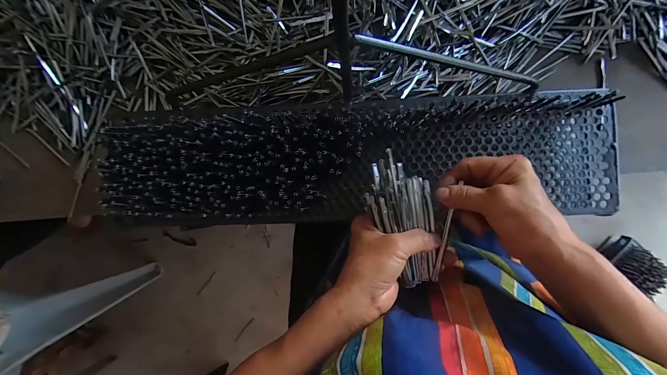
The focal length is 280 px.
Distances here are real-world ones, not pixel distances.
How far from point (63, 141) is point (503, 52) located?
2.181ft

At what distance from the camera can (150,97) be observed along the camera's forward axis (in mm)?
438

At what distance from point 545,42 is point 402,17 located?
0.216m

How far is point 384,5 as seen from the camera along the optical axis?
1.168 feet

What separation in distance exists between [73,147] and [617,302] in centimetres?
67.4

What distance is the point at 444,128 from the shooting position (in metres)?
0.340

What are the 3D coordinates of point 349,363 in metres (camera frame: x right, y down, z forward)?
(0.012, 0.127, 0.205)

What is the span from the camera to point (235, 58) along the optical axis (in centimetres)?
40.0

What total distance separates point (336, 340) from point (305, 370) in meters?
0.037

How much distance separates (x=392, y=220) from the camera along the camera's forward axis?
0.922ft

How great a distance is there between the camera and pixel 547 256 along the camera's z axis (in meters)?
0.235

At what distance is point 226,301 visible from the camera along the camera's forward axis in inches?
39.97

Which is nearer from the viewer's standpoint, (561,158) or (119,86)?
(561,158)

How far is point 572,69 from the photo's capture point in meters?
0.409

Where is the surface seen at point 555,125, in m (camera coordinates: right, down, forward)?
(0.260, -0.073, 0.332)

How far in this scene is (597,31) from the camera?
38.7 cm

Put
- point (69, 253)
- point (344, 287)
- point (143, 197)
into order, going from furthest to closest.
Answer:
point (69, 253), point (143, 197), point (344, 287)

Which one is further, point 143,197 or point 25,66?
point 25,66

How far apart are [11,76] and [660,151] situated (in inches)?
37.91

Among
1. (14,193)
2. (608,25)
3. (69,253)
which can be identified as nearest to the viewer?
(608,25)

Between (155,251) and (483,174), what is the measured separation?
1073 millimetres

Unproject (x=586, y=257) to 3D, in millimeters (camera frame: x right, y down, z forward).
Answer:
(199, 55, 224)

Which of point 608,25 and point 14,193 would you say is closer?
point 608,25
